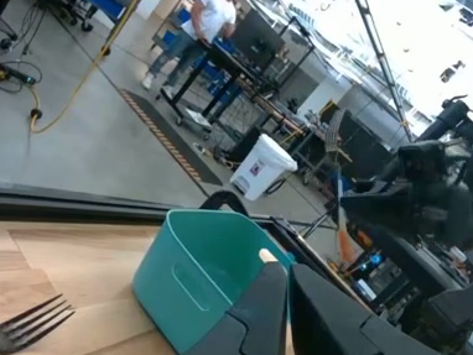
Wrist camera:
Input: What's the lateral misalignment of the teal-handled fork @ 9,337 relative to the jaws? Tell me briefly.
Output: Maybe 16.3 centimetres left.
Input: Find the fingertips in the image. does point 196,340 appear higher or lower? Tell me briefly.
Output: Point 196,340 is lower in the image.
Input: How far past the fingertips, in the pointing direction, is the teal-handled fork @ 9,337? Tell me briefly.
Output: About 11.2 centimetres along the axis.
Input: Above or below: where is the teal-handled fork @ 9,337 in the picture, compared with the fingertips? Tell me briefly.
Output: In the picture, the teal-handled fork @ 9,337 is below the fingertips.
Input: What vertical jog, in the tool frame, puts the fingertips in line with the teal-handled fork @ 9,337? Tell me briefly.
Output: Just 10.6 centimetres down.
